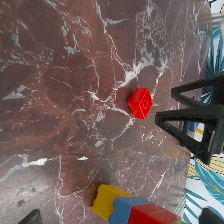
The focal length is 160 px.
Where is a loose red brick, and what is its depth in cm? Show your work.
Position in the image: (140, 102)
Opposite edges: (133, 116), (147, 88)
Apparent size = √((147 - 133)² + (116 - 88)²) = 31 px
True size ≈ 4.4 cm
Distance from the camera = focal length · true size / apparent size = 160 · 4.4 / 31 = 22.7 cm
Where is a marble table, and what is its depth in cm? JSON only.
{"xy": [16, 81], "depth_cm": 11.7}
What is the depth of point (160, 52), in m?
0.299
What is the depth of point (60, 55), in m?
0.141
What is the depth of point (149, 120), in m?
0.311
